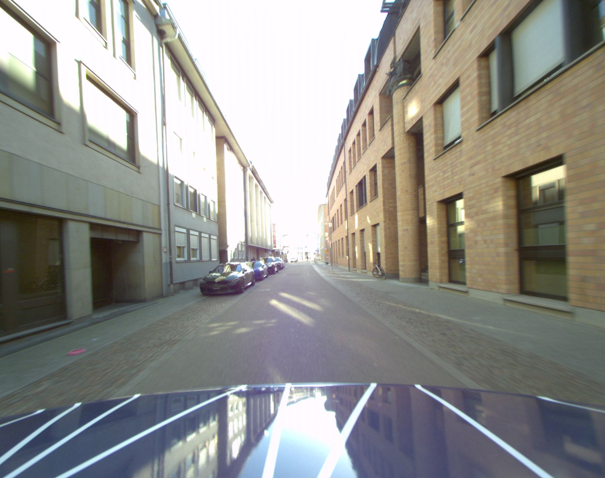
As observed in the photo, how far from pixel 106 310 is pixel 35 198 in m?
4.72

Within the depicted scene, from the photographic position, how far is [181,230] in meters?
11.9

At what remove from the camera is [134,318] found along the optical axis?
22.8 ft

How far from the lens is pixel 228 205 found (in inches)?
812

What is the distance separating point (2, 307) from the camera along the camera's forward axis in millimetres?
4426

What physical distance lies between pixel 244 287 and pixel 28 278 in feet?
23.7

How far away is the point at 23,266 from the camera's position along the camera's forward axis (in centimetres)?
516

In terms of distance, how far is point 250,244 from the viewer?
27338mm

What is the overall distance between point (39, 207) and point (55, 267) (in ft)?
4.78

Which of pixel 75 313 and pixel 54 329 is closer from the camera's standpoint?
pixel 54 329

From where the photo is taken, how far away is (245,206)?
27036mm

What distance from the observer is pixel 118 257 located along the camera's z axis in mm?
8718

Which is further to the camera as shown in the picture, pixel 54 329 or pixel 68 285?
pixel 68 285

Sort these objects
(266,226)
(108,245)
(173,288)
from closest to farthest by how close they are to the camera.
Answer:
(108,245), (173,288), (266,226)

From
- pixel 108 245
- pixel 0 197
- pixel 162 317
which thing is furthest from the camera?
pixel 108 245

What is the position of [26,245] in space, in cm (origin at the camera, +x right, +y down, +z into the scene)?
(-653, 14, 530)

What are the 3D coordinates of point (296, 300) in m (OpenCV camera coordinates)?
(-0.50, 2.27, 9.16)

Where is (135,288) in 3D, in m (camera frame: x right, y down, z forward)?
(-6.45, 1.81, 8.69)

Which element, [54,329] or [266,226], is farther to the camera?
[266,226]

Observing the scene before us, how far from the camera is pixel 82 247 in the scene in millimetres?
6268

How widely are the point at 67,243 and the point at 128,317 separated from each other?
266cm

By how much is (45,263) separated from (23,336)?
1820 mm

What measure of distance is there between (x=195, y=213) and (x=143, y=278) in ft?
19.1
